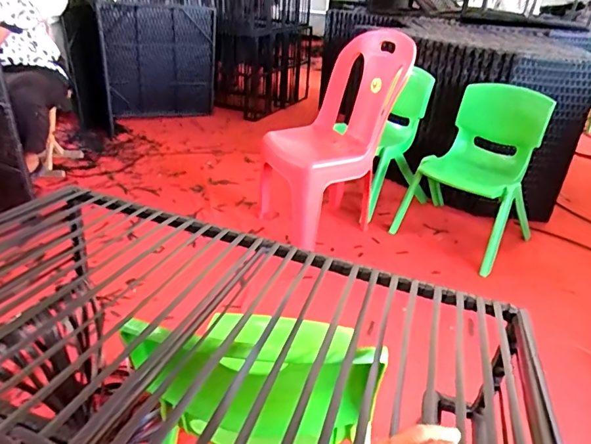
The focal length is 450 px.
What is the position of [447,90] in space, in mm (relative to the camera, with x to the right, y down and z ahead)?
(570, -492, 1681)

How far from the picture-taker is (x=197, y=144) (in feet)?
7.36

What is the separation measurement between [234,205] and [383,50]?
77.5 centimetres

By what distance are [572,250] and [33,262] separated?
5.304 feet

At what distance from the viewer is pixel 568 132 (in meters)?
1.57

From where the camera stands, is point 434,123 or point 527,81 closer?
point 527,81

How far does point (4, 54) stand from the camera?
5.012 feet

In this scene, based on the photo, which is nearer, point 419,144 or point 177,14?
point 419,144

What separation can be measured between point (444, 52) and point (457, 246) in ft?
2.34

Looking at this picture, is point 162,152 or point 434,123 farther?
point 162,152

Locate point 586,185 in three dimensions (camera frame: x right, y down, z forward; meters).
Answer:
(1.290, -0.161, 1.985)

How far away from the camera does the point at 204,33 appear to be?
252.0 centimetres

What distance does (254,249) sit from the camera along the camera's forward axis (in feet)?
1.96

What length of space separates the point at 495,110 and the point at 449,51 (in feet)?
0.96

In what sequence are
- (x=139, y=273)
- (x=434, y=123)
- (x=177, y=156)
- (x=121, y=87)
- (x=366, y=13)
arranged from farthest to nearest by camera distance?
(x=366, y=13), (x=121, y=87), (x=177, y=156), (x=434, y=123), (x=139, y=273)

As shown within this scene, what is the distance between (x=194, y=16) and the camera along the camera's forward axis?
242.8cm

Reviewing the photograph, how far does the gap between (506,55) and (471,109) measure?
0.20 m

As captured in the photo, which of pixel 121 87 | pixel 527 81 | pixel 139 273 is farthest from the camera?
pixel 121 87

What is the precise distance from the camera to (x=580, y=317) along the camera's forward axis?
4.192ft

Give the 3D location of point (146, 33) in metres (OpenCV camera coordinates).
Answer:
(-0.786, -0.990, 2.357)

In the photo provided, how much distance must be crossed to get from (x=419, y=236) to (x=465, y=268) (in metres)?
0.19

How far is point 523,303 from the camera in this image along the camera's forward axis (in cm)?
132.6

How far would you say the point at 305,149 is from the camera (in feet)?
5.26
